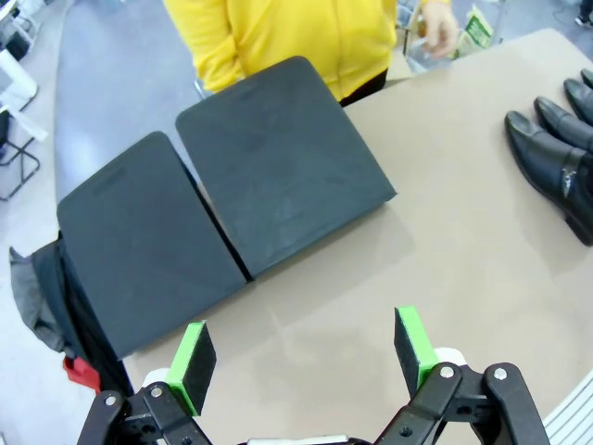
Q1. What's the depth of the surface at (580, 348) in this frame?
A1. 35.5 centimeters

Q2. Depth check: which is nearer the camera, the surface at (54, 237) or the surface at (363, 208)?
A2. the surface at (363, 208)

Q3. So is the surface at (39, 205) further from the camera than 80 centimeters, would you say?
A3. yes

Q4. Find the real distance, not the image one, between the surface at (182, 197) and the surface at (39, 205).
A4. 210.9 centimeters

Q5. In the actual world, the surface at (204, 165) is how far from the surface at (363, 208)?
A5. 21.5 centimeters

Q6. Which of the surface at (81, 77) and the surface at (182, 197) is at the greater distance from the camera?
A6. the surface at (81, 77)

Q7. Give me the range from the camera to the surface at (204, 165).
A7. 42.9 centimeters

